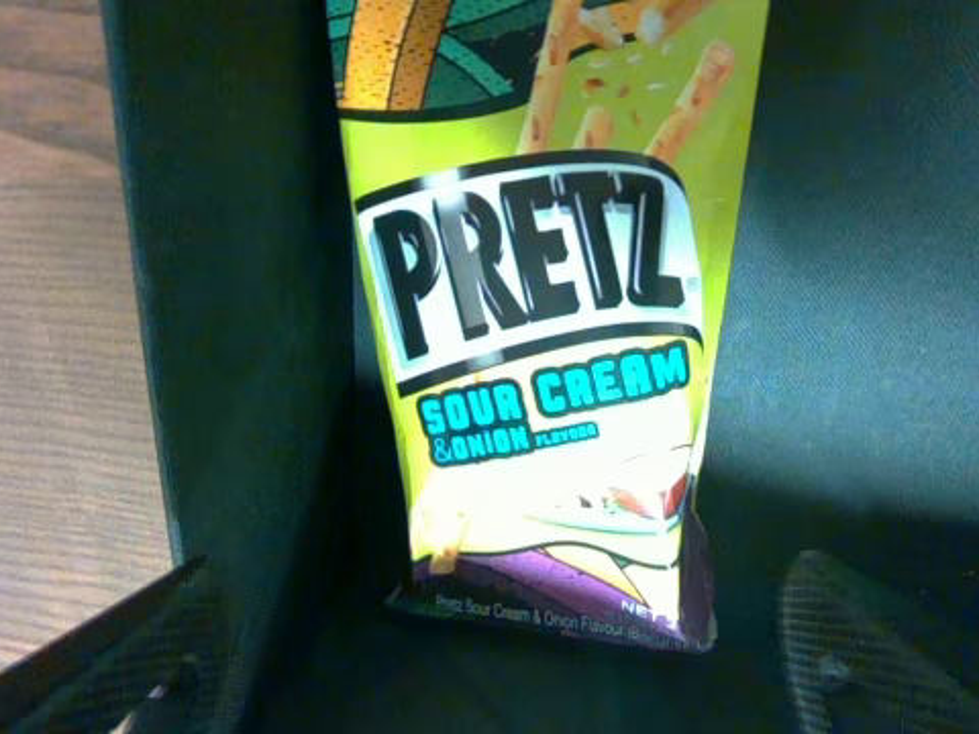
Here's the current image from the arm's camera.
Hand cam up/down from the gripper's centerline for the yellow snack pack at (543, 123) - up
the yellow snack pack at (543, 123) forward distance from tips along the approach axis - 2 inches
